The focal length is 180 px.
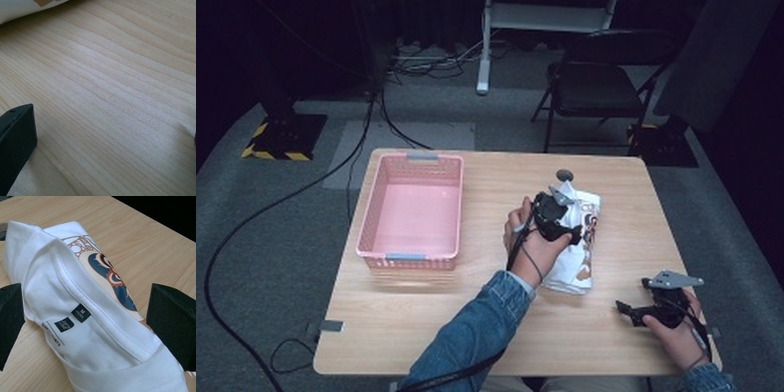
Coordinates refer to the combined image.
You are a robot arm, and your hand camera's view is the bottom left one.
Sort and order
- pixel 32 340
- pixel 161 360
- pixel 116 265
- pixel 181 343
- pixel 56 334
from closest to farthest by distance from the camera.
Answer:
pixel 181 343 → pixel 161 360 → pixel 56 334 → pixel 32 340 → pixel 116 265

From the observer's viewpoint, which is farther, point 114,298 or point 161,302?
point 114,298

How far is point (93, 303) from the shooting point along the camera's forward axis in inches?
7.03

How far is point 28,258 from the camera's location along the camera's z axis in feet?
0.59

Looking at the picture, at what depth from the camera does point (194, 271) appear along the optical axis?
314 mm

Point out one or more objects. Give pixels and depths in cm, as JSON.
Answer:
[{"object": "folded white T-shirt", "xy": [78, 298], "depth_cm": 18.0}]

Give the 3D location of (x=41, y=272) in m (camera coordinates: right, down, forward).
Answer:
(-0.062, -0.024, 0.187)

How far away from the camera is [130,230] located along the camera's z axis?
344 mm

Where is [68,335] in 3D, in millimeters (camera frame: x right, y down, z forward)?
(-28, 40, 165)

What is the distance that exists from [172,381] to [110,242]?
9.36 inches

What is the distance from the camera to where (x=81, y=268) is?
0.18 metres

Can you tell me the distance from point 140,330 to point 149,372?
33mm

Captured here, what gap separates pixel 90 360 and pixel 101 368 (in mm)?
11

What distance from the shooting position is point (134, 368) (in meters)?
0.14

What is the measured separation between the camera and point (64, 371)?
0.618 ft

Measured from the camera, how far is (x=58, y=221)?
1.066 feet

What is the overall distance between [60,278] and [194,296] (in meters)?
0.21

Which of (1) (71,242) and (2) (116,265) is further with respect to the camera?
(2) (116,265)
